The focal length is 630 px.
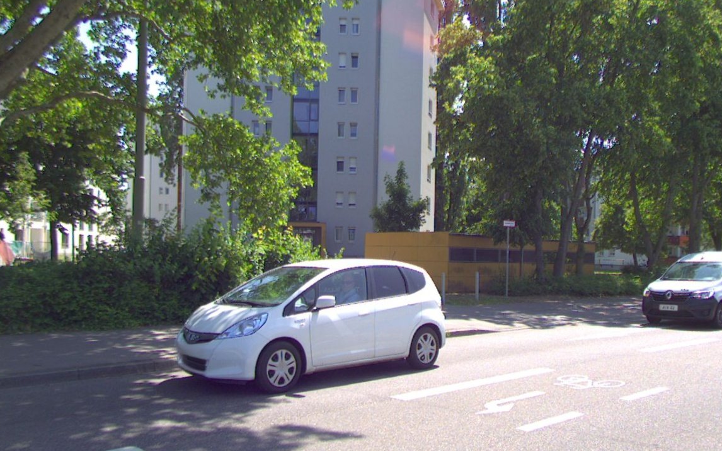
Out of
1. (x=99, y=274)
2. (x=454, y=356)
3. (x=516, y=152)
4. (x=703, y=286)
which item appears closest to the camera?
(x=454, y=356)

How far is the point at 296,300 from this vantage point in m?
7.39

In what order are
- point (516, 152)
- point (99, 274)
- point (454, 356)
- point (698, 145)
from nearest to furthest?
point (454, 356), point (99, 274), point (516, 152), point (698, 145)

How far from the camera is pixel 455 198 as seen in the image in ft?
226

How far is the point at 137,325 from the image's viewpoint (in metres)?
11.6

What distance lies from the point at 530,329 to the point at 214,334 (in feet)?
28.3

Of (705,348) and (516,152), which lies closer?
(705,348)

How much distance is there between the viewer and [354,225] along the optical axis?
162 feet

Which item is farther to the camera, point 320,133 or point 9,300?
point 320,133

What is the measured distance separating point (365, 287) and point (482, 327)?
5466mm

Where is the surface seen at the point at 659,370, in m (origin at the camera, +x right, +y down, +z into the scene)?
(4.06, 1.90, 8.50)

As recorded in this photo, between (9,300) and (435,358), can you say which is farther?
(9,300)

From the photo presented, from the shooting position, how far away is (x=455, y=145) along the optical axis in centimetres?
2221

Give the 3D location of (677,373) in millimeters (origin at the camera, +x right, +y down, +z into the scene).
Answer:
(4225, 1908, 8338)

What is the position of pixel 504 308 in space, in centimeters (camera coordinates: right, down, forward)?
(405, 226, 1765)

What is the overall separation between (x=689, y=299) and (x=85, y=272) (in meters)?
13.1

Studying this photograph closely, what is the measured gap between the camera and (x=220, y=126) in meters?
19.4

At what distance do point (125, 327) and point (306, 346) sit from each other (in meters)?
5.39

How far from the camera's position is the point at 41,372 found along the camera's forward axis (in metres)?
7.49

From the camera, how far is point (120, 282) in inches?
456

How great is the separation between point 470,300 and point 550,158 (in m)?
5.25

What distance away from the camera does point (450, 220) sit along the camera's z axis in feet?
223

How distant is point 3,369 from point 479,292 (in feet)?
58.6
